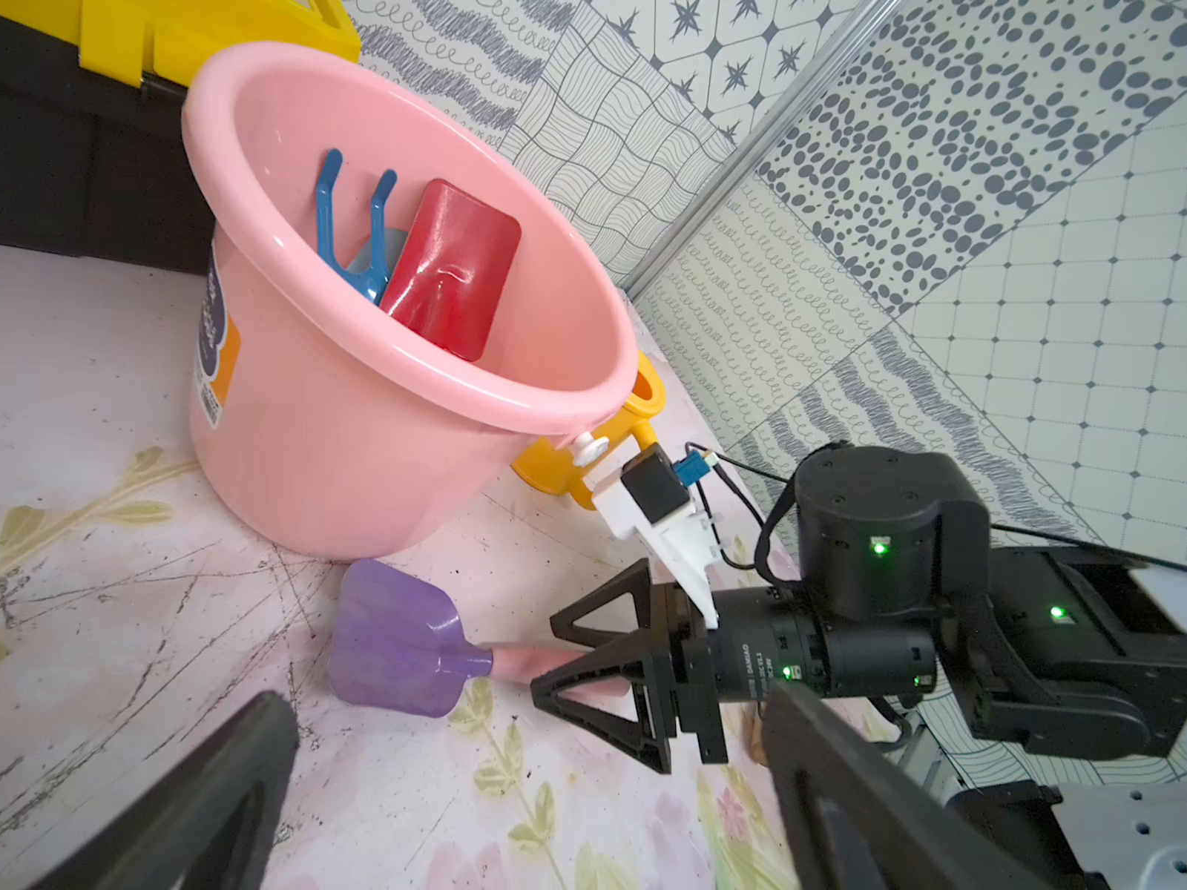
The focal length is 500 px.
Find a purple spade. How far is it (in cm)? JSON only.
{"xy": [407, 659], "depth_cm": 26.6}
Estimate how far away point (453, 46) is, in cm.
52.4
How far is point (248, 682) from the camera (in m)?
0.239
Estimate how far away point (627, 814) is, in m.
0.316
